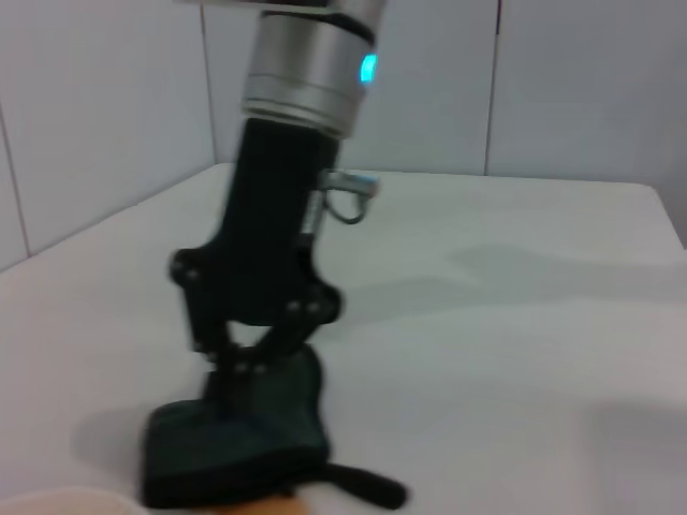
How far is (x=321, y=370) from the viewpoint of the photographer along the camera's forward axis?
0.43 m

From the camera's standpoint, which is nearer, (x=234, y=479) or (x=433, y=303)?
(x=234, y=479)

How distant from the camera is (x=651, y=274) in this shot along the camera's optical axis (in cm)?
58.4

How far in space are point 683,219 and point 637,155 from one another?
104 mm

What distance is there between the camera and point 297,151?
0.32 metres

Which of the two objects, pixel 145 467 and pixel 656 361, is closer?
pixel 145 467

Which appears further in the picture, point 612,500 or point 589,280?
point 589,280

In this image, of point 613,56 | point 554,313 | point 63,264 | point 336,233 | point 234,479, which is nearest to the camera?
point 234,479

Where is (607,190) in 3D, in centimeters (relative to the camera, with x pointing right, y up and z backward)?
(33.7, 8.7, -82.1)

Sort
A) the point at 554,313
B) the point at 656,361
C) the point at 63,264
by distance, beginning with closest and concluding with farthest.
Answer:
the point at 656,361 < the point at 554,313 < the point at 63,264

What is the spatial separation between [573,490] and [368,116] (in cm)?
64.6

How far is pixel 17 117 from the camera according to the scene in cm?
59.5

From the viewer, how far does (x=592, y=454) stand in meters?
0.36

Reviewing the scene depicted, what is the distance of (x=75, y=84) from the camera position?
0.66 meters

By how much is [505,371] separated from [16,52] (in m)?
0.50

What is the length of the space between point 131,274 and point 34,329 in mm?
110

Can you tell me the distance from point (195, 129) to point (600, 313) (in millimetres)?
597

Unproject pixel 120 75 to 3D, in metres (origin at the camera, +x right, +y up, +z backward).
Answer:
(-0.239, 0.205, -0.731)

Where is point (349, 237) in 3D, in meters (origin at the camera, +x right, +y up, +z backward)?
(0.013, 0.024, -0.673)

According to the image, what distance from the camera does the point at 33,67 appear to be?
0.61m

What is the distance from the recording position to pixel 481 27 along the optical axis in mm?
815

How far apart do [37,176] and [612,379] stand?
52.5cm

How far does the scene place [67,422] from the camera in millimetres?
389
